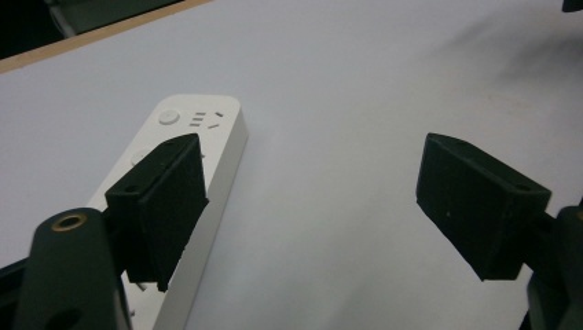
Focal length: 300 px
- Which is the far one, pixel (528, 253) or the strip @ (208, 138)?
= strip @ (208, 138)
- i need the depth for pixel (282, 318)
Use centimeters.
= 15.2
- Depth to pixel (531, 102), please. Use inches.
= 10.5
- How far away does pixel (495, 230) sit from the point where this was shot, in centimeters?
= 7.4
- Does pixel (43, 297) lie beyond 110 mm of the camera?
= no
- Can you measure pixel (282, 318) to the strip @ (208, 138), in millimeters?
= 121
